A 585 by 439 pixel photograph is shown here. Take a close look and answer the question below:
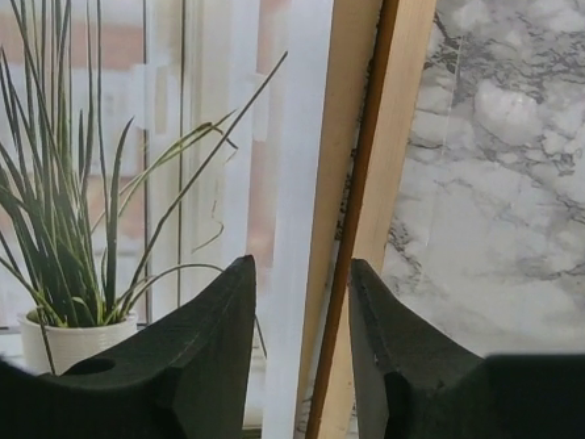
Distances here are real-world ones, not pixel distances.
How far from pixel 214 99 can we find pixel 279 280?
86mm

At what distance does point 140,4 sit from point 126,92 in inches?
1.28

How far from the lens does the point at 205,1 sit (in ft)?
0.625

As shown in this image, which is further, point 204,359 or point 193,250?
point 193,250

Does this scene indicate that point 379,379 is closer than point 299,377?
Yes

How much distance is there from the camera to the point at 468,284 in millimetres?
258

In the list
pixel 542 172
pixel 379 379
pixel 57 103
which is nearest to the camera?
pixel 379 379

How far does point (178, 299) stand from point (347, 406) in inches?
3.90

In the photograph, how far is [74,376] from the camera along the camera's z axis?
0.226 feet

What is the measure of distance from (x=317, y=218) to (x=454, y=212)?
0.067 m

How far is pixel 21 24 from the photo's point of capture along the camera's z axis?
0.186 m

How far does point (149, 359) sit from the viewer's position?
0.262 feet

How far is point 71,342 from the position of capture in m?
0.231

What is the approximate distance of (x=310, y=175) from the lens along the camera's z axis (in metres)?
0.221

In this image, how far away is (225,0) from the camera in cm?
19.1

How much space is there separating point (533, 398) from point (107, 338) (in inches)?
8.91

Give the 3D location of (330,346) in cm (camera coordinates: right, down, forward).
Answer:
(1.8, 6.0, 24.4)

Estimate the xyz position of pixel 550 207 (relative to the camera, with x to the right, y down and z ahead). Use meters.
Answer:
(0.129, -0.006, 0.249)

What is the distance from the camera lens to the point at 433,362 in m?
0.076

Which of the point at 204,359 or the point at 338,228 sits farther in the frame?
the point at 338,228

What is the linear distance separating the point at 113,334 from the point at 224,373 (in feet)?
0.468

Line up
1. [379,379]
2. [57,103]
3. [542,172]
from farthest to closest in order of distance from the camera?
[542,172] → [57,103] → [379,379]

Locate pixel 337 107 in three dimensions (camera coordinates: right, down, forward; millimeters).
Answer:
(19, -47, 213)
